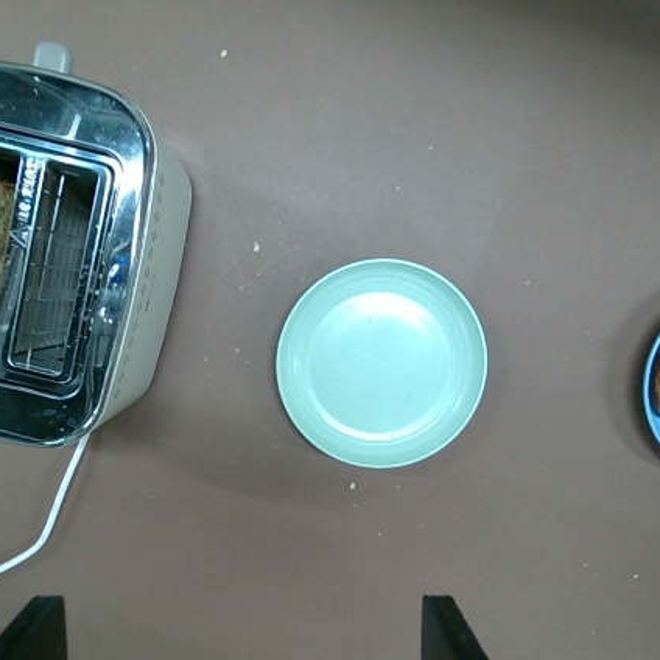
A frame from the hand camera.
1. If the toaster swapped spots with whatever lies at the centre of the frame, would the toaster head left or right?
Right
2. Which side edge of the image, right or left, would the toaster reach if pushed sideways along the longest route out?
Right
